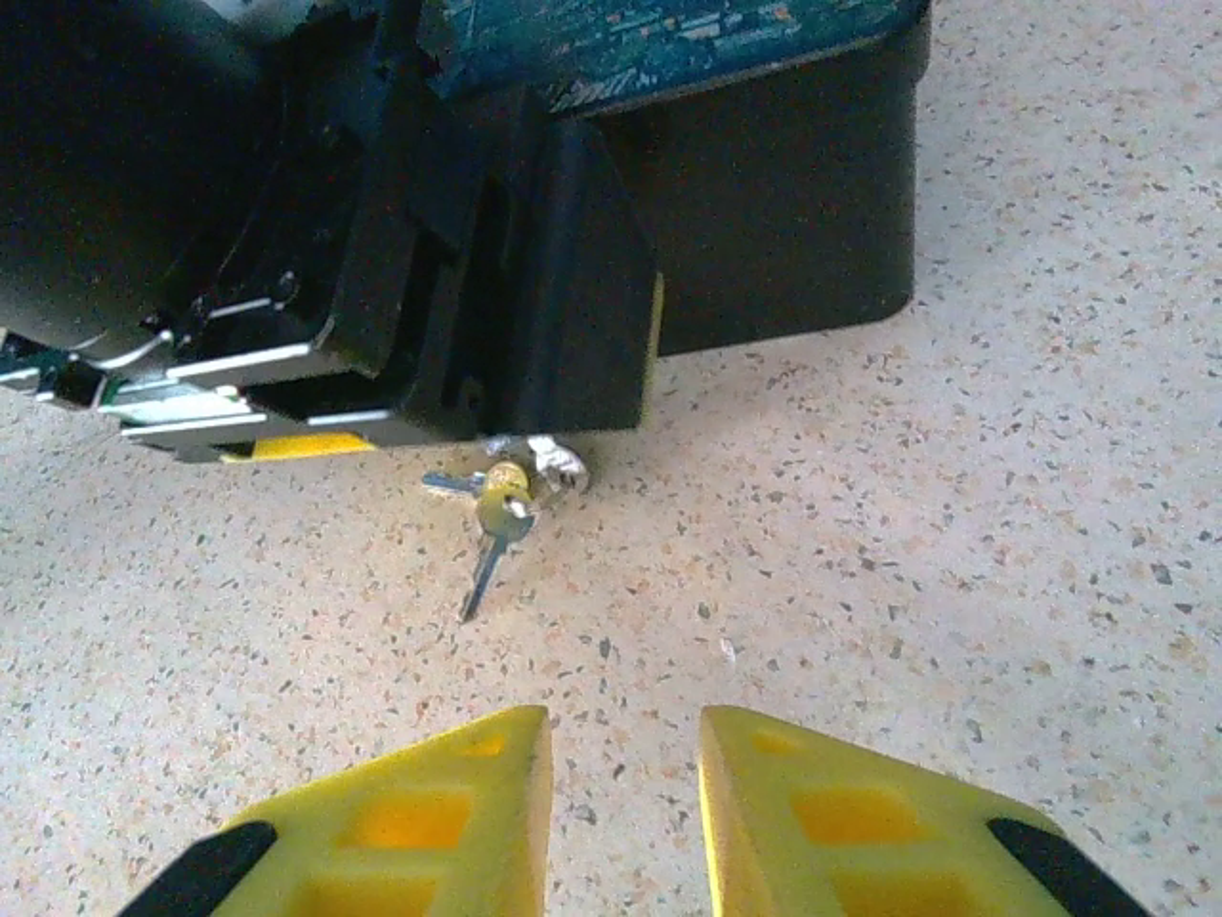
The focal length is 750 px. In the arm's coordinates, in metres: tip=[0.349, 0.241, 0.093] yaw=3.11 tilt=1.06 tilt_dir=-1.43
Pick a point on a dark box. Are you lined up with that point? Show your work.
Dark box: pixel (764, 211)
Going straight down, the gripper lands at: (737, 826)
Gap right in the picture ≈ 0.027 m
Gap up in the picture ≈ 0.114 m
Picture right, in the arm's axes = (cos(yaw), sin(yaw)) = (cos(3.11), sin(3.11)) = (-1.000, 0.032)
Picture up, in the arm's axes = (-sin(yaw), cos(yaw)) = (-0.032, -1.000)
Move = gap right × picture right + gap up × picture up = 0.027 × (-1.000, 0.032) + 0.114 × (-0.032, -1.000) = (-0.031, -0.113) m
New position = tip + move = (0.349, 0.241) + (-0.031, -0.113) = (0.318, 0.128) m
Length of the move = √((-0.031)² + (-0.113)²) = 0.117 m
Lined up (within 0.02 m)? 0.117 ≥ 0.02, so no
